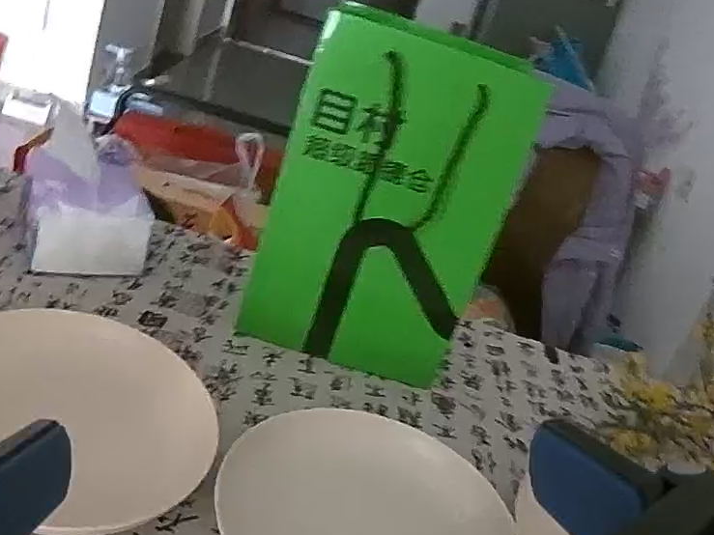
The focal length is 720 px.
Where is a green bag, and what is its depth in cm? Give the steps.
Location: (414, 126)
Opposite edges: (285, 163), (497, 232)
Size in the image = √((497 − 285)² + (232 − 163)²) = 223 px
Physical size ≈ 17.6 cm
Depth = focal length × physical size ÷ size in the image = 720 × 17.6 ÷ 223 = 56.8 cm
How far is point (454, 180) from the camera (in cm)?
54.8
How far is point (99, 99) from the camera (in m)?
2.911
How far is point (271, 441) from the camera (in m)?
0.487
